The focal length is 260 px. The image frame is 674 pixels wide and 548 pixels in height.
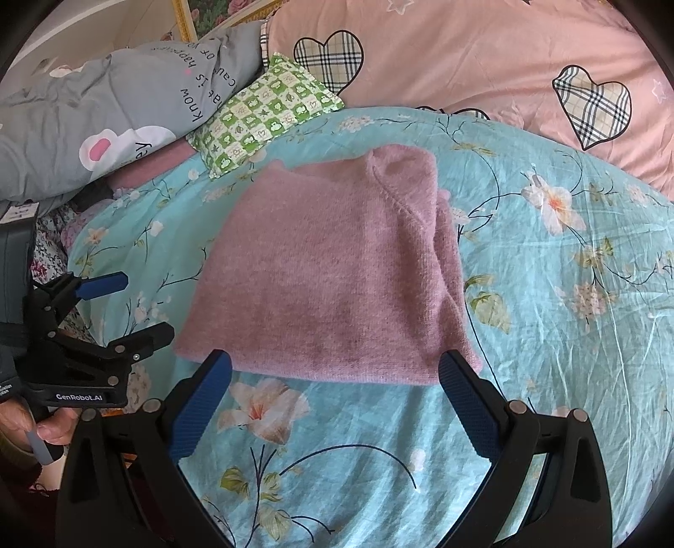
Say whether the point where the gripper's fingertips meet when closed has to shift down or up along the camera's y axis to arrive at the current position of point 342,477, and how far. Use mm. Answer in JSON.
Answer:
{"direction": "down", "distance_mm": 86}

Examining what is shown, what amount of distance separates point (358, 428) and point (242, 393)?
0.090 metres

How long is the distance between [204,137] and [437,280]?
612mm

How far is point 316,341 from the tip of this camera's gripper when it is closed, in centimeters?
3.4

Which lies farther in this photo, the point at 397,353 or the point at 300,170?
the point at 300,170

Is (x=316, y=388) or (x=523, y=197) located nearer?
(x=316, y=388)

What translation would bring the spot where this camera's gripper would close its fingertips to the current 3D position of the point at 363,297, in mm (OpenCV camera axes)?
(17, -26, 42)

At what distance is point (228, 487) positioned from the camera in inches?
5.14

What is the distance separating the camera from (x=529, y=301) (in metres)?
0.188

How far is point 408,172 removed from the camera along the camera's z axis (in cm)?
23.8

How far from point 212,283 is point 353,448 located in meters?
0.168

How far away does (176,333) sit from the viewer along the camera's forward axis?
21.5cm

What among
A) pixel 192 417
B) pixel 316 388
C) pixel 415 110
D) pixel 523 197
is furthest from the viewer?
pixel 415 110

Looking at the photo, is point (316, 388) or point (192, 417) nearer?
point (192, 417)

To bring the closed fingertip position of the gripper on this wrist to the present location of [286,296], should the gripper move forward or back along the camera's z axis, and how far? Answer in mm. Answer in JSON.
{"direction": "forward", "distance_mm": 52}

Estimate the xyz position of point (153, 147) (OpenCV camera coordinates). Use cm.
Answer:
(-37.5, -27.6, 38.6)

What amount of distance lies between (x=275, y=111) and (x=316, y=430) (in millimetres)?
600

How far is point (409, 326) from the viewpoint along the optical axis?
0.511 ft

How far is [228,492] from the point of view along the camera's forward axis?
12.8cm

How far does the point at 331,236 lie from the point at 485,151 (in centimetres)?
30.6

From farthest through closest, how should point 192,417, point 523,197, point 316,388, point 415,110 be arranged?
point 415,110, point 523,197, point 316,388, point 192,417

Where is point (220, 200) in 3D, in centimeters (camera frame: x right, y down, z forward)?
(-20.2, -14.2, 41.1)

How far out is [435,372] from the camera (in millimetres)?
140

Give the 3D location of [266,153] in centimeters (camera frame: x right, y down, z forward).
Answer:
(-14.1, -26.2, 47.7)

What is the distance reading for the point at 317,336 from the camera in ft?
0.534

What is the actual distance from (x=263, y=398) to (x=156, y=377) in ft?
0.350

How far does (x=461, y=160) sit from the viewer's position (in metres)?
0.315
